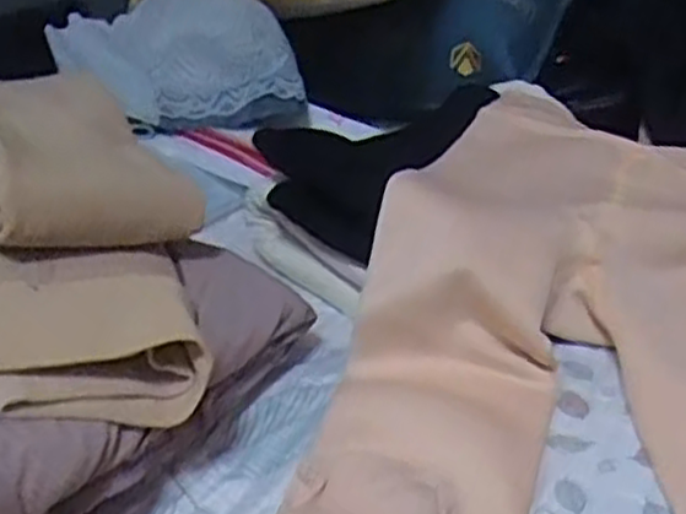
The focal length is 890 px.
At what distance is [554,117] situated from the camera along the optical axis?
680 millimetres

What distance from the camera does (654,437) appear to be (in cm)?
44.4

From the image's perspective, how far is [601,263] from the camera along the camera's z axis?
0.518 metres

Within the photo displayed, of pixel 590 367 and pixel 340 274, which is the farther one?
pixel 340 274

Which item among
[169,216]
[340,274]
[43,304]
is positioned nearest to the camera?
[43,304]

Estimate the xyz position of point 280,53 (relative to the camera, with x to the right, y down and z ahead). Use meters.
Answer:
(-0.052, -0.172, 0.753)

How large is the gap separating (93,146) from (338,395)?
0.191 m

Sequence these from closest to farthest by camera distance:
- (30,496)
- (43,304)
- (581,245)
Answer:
1. (30,496)
2. (43,304)
3. (581,245)

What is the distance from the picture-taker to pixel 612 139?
2.100 ft

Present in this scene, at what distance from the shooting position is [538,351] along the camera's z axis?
1.588 feet

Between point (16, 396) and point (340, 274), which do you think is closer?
point (16, 396)

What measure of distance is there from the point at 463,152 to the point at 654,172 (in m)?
0.143

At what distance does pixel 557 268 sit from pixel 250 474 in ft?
0.679

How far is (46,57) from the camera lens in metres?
0.713

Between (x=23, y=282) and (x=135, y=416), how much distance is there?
8.0cm

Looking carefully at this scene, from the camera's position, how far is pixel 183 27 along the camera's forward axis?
0.760 metres

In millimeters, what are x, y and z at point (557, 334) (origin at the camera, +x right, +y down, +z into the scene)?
(126, 45, 514)

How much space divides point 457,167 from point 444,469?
0.758ft

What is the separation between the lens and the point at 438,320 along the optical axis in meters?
0.497

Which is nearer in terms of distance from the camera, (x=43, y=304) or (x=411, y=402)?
(x=43, y=304)

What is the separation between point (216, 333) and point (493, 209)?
0.181 m

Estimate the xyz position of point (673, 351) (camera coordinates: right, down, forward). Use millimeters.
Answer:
(184, 53, 485)

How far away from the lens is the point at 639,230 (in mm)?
547
